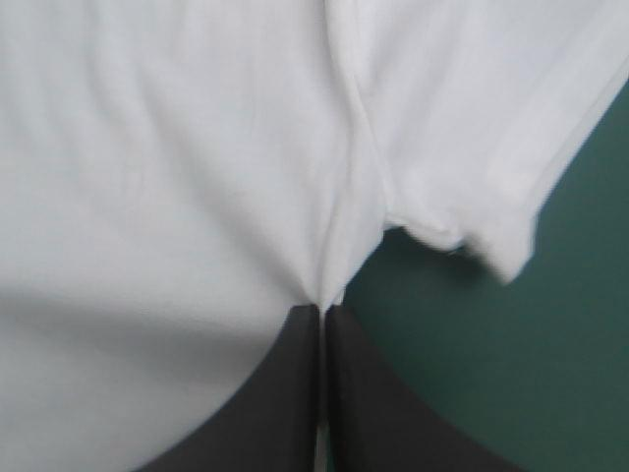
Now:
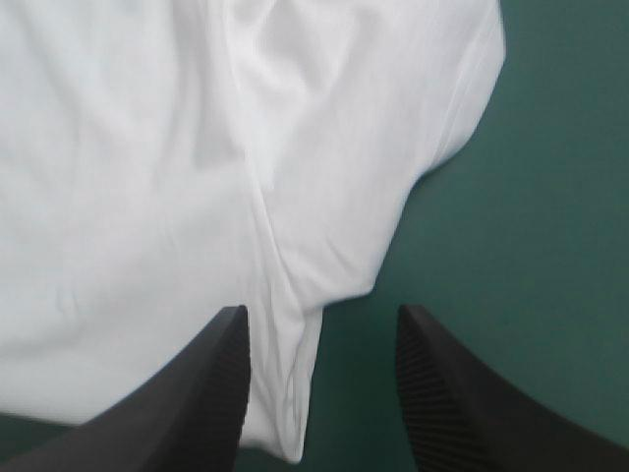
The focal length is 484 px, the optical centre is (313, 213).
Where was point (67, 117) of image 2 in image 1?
out of view
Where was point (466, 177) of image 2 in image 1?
out of view
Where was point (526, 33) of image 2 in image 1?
out of view
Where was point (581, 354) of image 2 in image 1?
out of view
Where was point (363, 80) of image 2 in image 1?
out of view
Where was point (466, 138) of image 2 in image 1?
out of view
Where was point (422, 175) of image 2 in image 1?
out of view
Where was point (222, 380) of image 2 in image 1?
on the gripper
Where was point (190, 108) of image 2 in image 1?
out of view
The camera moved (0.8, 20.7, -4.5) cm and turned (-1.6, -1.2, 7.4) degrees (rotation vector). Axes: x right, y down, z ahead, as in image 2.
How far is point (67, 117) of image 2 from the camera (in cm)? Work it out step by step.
In image 1: out of view, so can't triangulate
Estimated depth: about 24.8 cm
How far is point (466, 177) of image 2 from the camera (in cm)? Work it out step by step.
In image 1: out of view, so can't triangulate
Estimated depth: about 22.5 cm
